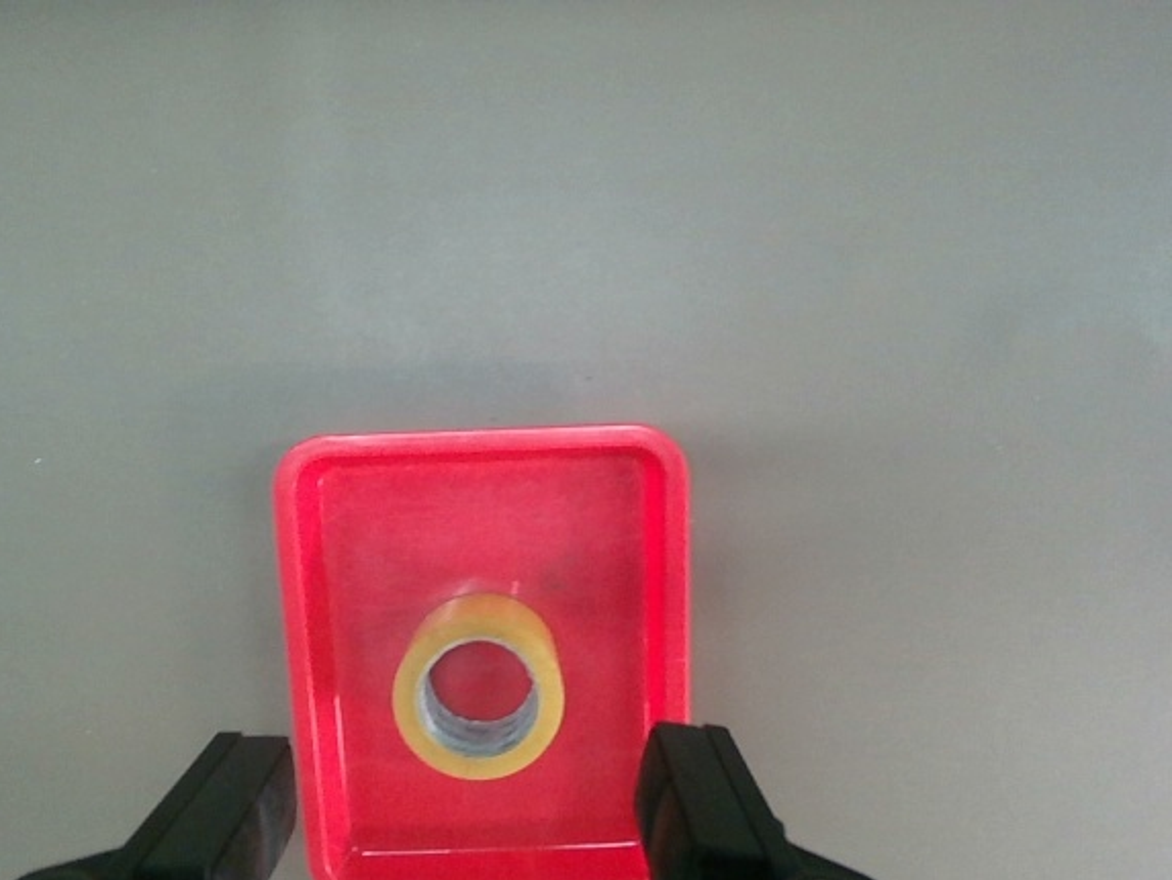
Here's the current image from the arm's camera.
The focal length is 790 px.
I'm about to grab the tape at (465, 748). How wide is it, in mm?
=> Probably around 108 mm.
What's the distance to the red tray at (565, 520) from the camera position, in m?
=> Its depth is about 0.54 m.
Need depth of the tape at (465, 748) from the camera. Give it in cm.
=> It's 53 cm away.
